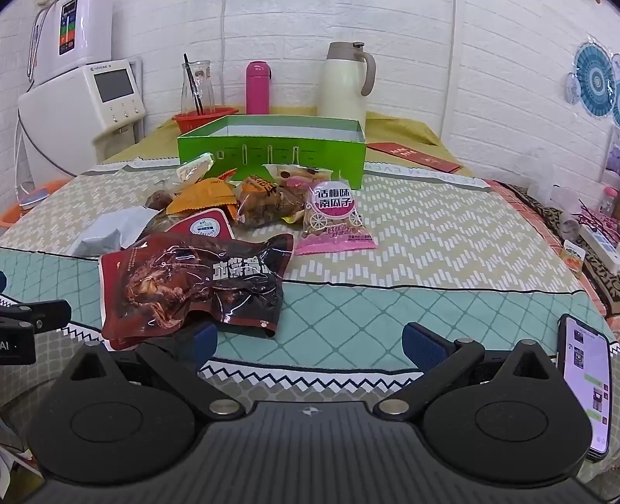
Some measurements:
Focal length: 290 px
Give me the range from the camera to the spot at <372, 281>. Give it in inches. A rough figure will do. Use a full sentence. The distance between the lens and the spot at <372, 281> is 9 in.
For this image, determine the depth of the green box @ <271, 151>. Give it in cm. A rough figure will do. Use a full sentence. The green box @ <271, 151> has a depth from the camera of 38 cm.
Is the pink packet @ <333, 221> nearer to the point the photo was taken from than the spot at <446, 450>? No.
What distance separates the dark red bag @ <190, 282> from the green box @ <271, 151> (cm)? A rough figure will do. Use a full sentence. The real-world distance between the dark red bag @ <190, 282> and the green box @ <271, 151> is approximately 24 cm.
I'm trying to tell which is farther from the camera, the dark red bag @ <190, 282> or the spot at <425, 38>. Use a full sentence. Of the dark red bag @ <190, 282> and the spot at <425, 38>, the one farther from the camera is the spot at <425, 38>.
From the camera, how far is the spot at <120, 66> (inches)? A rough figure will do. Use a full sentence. From the lens, the spot at <120, 66> is about 24 in away.
